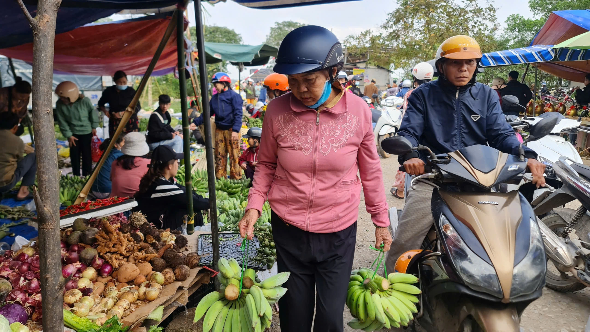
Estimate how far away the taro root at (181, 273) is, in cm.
315.0
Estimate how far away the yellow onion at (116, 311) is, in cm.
267.0
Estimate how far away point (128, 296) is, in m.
2.844
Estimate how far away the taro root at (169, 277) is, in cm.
311.9
